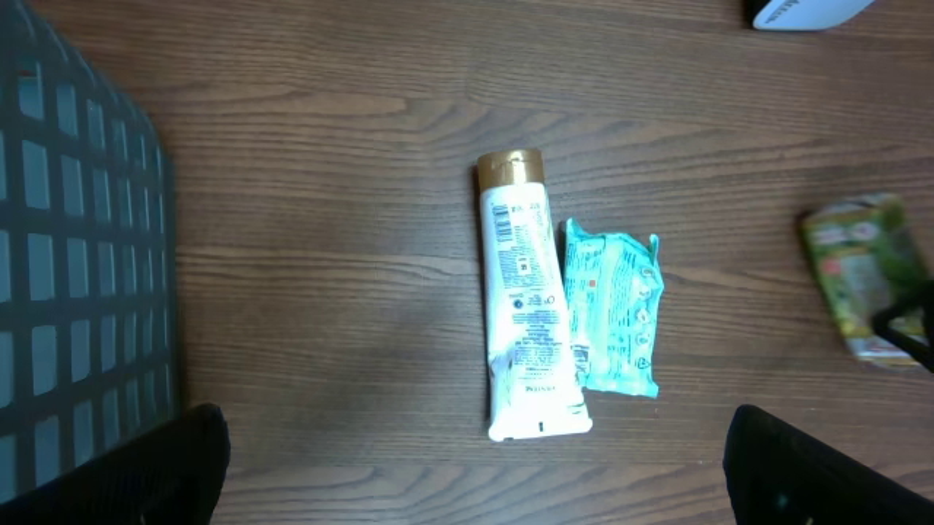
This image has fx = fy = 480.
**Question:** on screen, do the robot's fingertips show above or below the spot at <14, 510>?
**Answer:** Above.

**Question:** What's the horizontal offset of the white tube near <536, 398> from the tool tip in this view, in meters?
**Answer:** right 0.049

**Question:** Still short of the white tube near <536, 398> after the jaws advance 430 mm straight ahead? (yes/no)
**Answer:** No.

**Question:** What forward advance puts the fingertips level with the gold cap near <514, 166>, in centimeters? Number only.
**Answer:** 25.7

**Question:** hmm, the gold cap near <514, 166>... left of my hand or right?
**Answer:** right

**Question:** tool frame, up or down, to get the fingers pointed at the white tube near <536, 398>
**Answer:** down

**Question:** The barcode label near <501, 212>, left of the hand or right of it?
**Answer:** right

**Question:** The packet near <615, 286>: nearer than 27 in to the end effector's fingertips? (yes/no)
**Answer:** Yes.

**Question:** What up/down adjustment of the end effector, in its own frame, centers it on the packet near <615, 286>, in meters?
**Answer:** down 0.100

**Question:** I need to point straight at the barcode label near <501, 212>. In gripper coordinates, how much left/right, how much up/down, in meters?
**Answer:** right 0.023, down 0.041

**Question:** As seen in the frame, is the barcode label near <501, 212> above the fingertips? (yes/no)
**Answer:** Yes.

